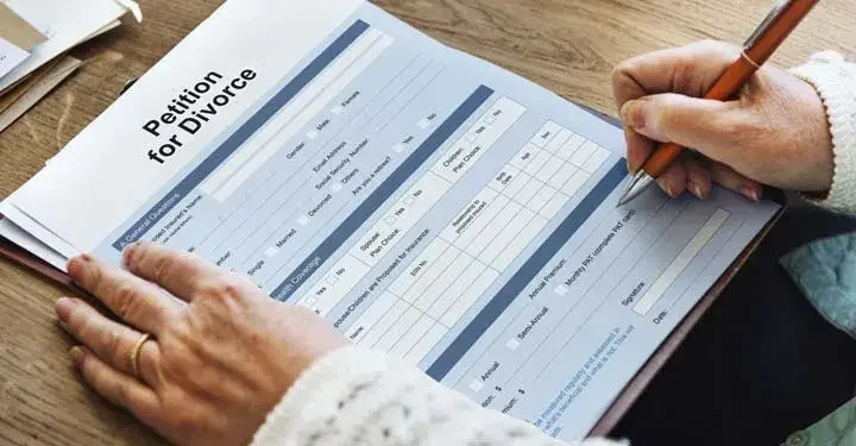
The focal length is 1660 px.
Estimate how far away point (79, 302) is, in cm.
63.1
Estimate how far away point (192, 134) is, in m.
0.673
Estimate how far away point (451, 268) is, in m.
0.635
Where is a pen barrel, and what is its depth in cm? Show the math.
Pixel: (715, 93)
Edges: (648, 174), (748, 62)
Span in the image = √((748 − 648)² + (174 − 62)²) = 150 px
Physical span ≈ 5.8 cm
Distance = focal length × physical span / span in the image = 1660 × 5.8 / 150 = 64.2 cm
